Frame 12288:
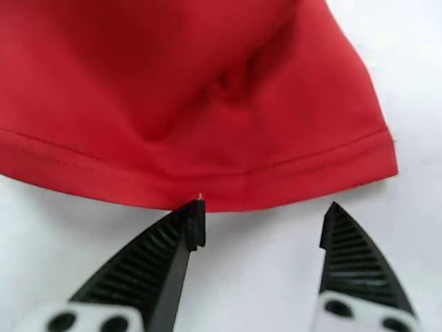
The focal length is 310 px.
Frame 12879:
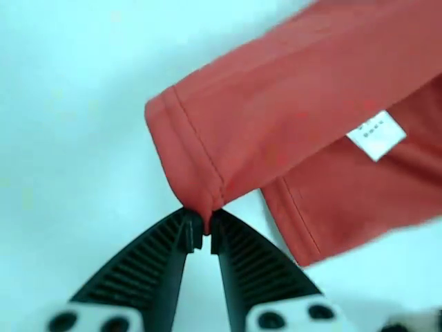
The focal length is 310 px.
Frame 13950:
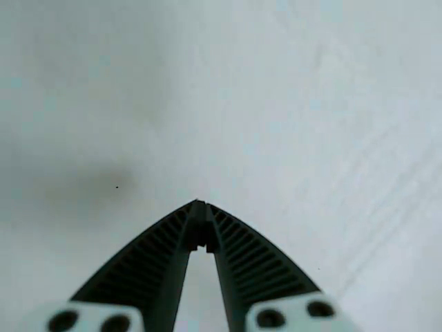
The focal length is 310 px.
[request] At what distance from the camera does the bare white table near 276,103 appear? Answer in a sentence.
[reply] The distance from the camera to the bare white table near 276,103 comes out to 5.9 in.
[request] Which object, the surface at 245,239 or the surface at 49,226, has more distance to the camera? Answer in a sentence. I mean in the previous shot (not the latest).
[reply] Between the surface at 49,226 and the surface at 245,239, the one that lies farther from the camera is the surface at 49,226.
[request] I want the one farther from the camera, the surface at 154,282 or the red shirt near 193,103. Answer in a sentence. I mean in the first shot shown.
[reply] Comparing the surface at 154,282 with the red shirt near 193,103, the object at greater depth is the red shirt near 193,103.
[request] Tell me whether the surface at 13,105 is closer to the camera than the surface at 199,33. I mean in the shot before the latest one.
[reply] no
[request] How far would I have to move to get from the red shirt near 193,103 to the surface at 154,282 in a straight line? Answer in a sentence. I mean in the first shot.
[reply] As the crow flies, the red shirt near 193,103 to the surface at 154,282 is 3.7 in.
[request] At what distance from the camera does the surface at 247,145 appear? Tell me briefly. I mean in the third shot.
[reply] The depth at the surface at 247,145 is 6.2 in.
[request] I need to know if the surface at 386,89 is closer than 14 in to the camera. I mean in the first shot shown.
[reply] yes
